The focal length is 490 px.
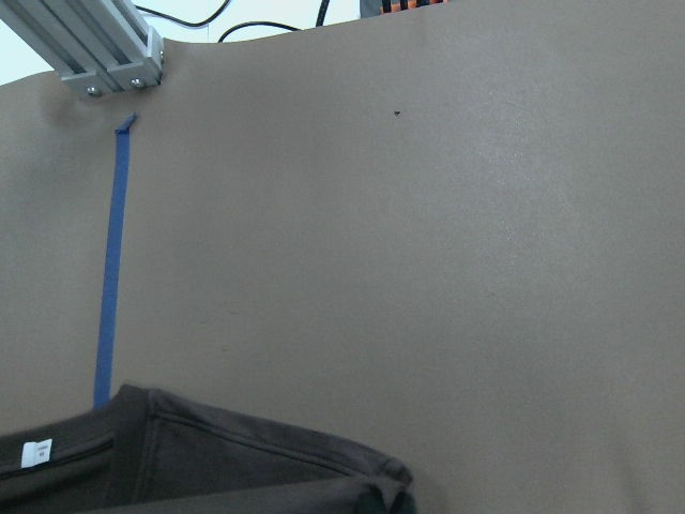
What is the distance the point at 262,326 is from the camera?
28.1 cm

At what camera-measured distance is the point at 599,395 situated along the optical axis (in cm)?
24.2

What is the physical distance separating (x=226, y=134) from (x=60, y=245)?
130 millimetres

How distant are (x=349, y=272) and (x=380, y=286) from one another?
2.0 cm

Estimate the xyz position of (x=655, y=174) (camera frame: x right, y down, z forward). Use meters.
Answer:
(0.172, -0.045, 0.273)

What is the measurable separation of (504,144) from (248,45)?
19.1 cm

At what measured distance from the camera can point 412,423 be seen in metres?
0.251

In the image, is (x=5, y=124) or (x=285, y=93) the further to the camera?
(x=5, y=124)

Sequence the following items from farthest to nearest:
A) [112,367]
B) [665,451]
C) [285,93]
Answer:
[285,93]
[112,367]
[665,451]

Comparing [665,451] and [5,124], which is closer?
[665,451]

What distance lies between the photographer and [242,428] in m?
0.263

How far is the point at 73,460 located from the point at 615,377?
0.290 m

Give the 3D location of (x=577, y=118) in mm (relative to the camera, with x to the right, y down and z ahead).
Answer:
(138, -81, 292)

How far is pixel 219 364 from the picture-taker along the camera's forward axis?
0.278 m

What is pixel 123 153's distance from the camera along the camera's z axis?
0.338m

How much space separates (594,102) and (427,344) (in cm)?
17.6

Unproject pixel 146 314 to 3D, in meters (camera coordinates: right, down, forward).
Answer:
(-0.118, 0.035, 0.296)

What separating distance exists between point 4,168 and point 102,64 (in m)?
0.105

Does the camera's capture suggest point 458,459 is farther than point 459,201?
No

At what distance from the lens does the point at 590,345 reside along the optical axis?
0.250 meters

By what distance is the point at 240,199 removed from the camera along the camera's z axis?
0.311 meters

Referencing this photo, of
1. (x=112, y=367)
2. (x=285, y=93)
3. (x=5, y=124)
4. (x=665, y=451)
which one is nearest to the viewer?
(x=665, y=451)

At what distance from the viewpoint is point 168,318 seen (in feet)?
0.959
